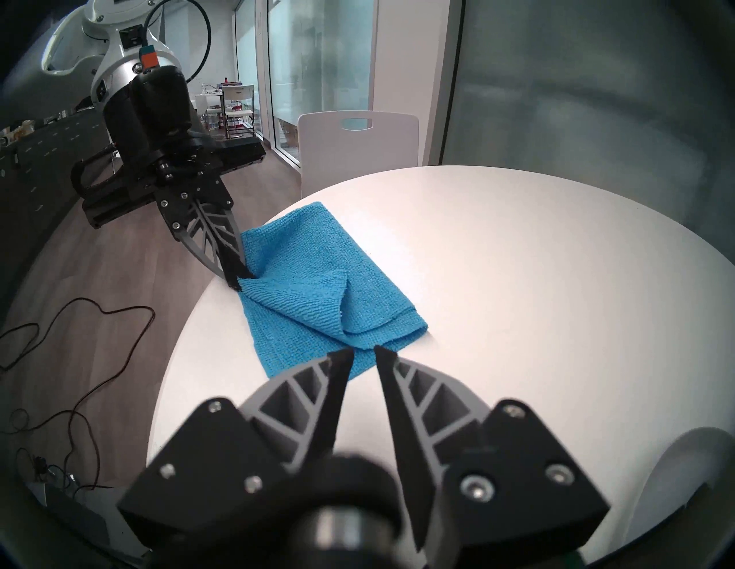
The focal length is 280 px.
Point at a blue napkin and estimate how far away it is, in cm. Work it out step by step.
Location: (317, 299)
Edges: (251, 333), (372, 260)
Apparent size = √((372 − 251)² + (333 − 260)²) = 141 px
Actual size ≈ 10.9 cm
Distance = focal length × actual size ÷ apparent size = 280 × 10.9 ÷ 141 = 21.6 cm
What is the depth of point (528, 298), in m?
0.23
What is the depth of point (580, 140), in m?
0.70
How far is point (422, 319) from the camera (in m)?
0.20
